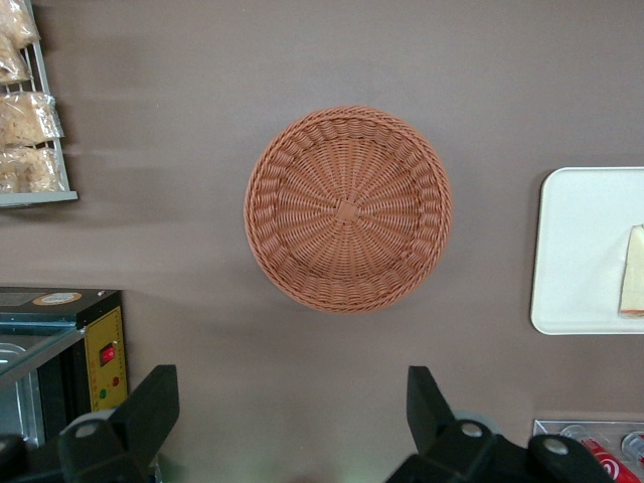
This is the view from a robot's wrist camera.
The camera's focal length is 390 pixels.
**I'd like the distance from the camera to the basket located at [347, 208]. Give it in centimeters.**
59.1

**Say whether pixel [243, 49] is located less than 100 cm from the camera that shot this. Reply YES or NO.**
YES

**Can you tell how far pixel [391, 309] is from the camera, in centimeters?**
63.4

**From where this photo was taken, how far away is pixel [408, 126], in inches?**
20.6

